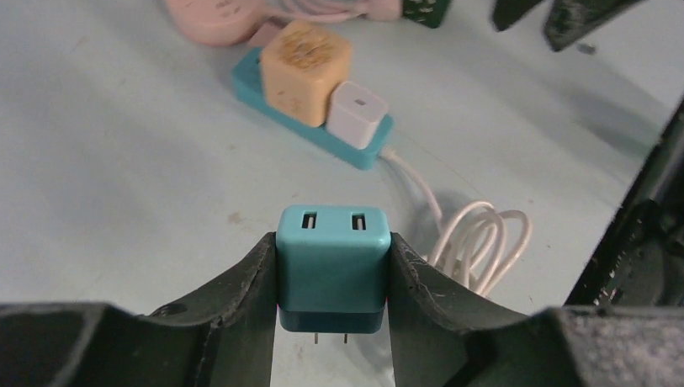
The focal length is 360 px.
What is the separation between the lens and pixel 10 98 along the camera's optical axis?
0.344 meters

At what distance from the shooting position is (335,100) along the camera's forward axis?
284mm

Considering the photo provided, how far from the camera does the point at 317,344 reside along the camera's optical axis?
283 mm

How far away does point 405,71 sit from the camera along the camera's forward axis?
1.301 feet

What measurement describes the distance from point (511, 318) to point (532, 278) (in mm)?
293

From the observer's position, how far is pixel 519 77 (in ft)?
1.335

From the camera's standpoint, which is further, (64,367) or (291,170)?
(291,170)

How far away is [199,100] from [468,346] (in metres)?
0.364

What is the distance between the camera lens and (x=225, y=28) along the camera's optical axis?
1.210 feet

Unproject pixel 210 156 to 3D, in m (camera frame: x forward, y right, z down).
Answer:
(0.338, -0.123, -0.034)

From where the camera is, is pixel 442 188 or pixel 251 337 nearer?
pixel 251 337

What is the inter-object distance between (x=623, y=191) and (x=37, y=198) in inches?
21.76

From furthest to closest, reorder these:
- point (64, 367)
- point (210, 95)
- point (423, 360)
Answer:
1. point (210, 95)
2. point (423, 360)
3. point (64, 367)

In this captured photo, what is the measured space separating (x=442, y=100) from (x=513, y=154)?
9.2cm

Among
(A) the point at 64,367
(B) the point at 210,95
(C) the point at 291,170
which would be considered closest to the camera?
(A) the point at 64,367

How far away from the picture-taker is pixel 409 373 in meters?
0.101

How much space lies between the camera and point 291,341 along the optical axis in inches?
11.19

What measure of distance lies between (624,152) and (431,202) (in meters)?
0.236

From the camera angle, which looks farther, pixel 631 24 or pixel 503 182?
pixel 631 24

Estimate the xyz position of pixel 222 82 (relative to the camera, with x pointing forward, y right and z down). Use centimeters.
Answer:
(37.2, -12.3, -11.5)

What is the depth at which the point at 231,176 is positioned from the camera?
332 mm

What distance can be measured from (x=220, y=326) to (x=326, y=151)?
0.957ft

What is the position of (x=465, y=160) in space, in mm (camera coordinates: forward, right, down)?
(361, 123, -33)
